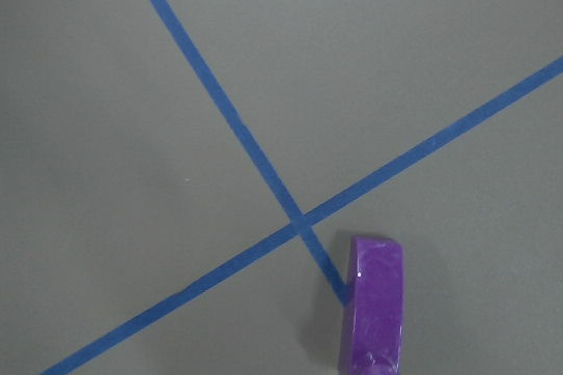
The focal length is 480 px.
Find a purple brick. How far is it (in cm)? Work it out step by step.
Pixel: (374, 301)
Opposite edges: (346, 305), (402, 310)
Span in pixels = √((402 - 346)² + (310 - 305)²) = 56 px
Real span ≈ 3.6 cm
Distance = focal length · real span / span in pixels = 480 · 3.6 / 56 = 30.9 cm
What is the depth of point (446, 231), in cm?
34.0
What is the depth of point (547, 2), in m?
0.346
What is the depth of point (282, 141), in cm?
34.4
